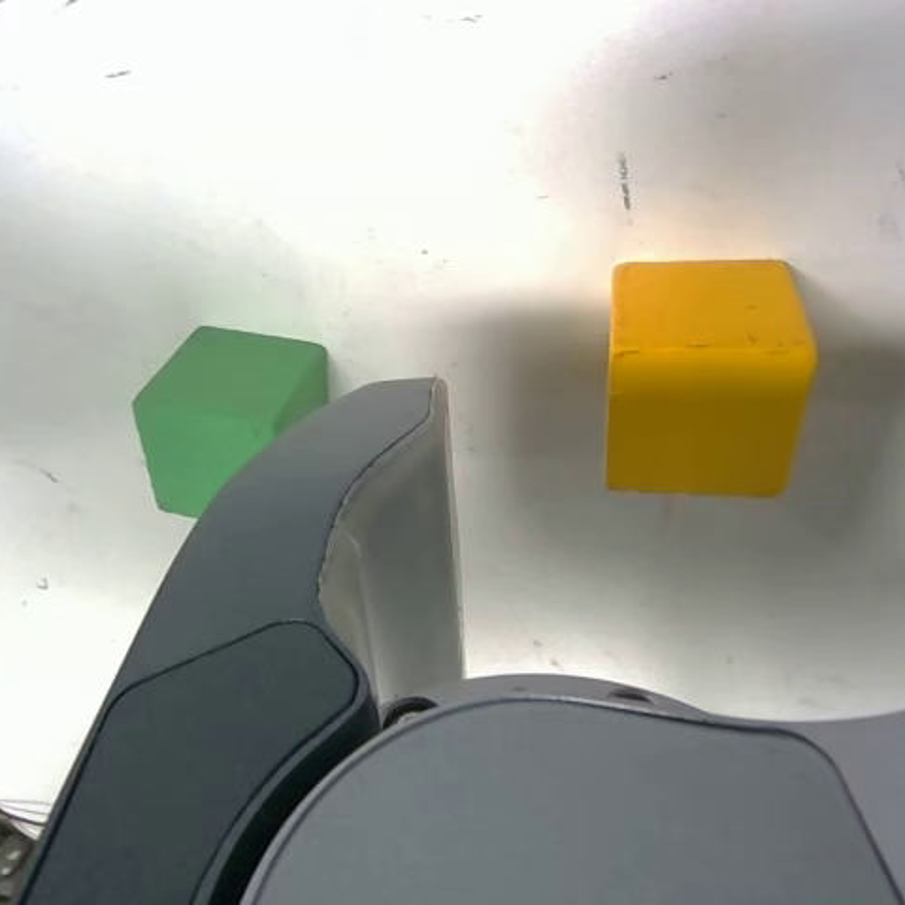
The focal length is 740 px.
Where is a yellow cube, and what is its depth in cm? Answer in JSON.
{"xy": [713, 349], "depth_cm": 14.8}
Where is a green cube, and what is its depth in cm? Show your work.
Position in the image: (230, 387)
Edges: (147, 467), (291, 339)
Span in pixels = √((291 − 147)² + (467 − 339)²) = 193 px
Real span ≈ 5.3 cm
Distance = focal length × real span / span in pixels = 740 × 5.3 / 193 = 20.3 cm
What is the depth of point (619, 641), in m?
0.27
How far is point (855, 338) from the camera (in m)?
0.18
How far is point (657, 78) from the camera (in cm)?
15.4
